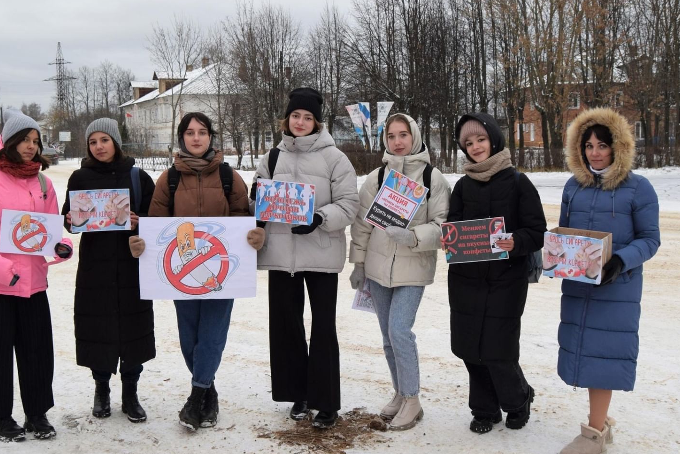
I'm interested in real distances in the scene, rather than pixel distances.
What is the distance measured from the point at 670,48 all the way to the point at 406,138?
4067 centimetres

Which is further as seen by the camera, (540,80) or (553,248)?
(540,80)

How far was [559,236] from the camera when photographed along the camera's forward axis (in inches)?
157

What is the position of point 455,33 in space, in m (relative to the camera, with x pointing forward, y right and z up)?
(41.62, 7.33, 12.31)

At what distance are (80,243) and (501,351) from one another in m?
3.02

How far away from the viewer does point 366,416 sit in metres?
4.89

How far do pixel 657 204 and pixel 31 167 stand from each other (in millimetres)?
4103

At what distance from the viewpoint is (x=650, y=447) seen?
4.40m

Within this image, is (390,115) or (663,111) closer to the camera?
(390,115)

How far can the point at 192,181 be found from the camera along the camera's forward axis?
4.68 meters

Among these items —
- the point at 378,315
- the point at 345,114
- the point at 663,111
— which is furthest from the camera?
the point at 345,114

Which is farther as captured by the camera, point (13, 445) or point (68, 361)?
point (68, 361)

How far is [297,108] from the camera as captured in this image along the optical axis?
4613 mm

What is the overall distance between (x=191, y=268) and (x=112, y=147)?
1.05 metres

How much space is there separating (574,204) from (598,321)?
2.46 feet

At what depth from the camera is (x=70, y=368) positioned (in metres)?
6.08

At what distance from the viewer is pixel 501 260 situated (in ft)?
14.4

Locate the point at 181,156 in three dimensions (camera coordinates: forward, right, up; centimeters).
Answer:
(469, -115, 51)

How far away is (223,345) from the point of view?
15.6 feet

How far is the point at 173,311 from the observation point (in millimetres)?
8132

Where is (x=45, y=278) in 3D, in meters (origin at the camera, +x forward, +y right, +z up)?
(4.53, -2.07, -0.36)

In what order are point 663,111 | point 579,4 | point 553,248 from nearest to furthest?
point 553,248 < point 579,4 < point 663,111

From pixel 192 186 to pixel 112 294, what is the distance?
97cm
